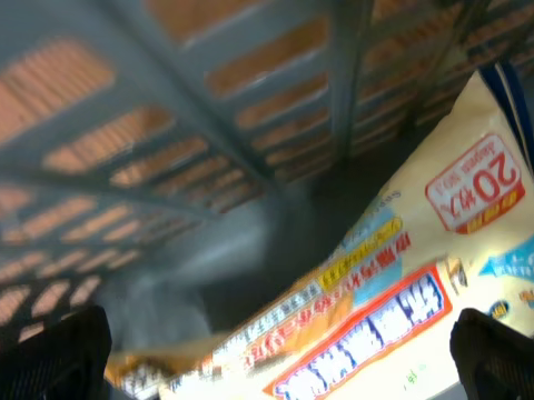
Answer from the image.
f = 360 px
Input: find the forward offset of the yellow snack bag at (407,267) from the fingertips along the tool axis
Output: 0.042 meters
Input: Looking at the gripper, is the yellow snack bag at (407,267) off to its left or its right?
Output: Right
